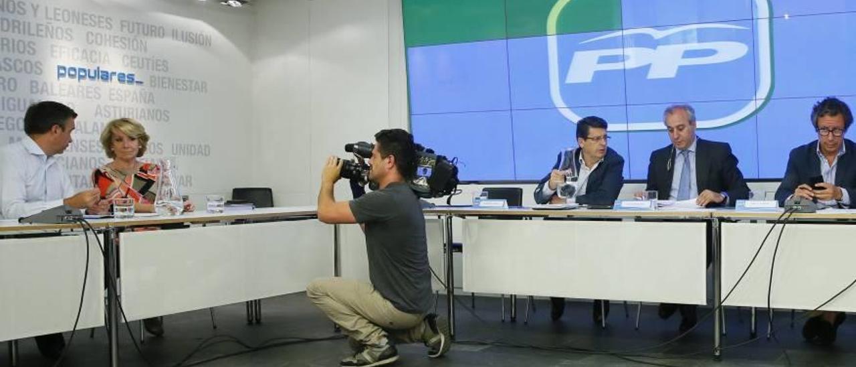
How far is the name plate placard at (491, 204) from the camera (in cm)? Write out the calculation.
Edge pixels: (478, 204), (507, 204)
Actual size: about 17.5 cm
Size in pixels = 507 - 478 = 29 px
Focal length: about 820 px
Depth = focal length * actual size / size in pixels = 820 * 17.5 / 29 = 494.8 cm
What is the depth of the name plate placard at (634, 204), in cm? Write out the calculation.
Edge pixels: (614, 204), (656, 205)
Actual size: about 22.2 cm
Size in pixels = sqrt((656 - 614)^2 + (205 - 204)^2) = 42 px
Depth = focal length * actual size / size in pixels = 820 * 22.2 / 42 = 433.4 cm
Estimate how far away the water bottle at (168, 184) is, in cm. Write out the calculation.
Edge pixels: (168, 159), (167, 215)
Actual size: about 29.7 cm
Size in pixels = sqrt((168 - 167)^2 + (215 - 159)^2) = 56 px
Depth = focal length * actual size / size in pixels = 820 * 29.7 / 56 = 434.9 cm
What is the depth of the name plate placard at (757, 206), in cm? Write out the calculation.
Edge pixels: (735, 206), (779, 206)
Actual size: about 21.7 cm
Size in pixels = 779 - 735 = 44 px
Depth = focal length * actual size / size in pixels = 820 * 21.7 / 44 = 404.4 cm
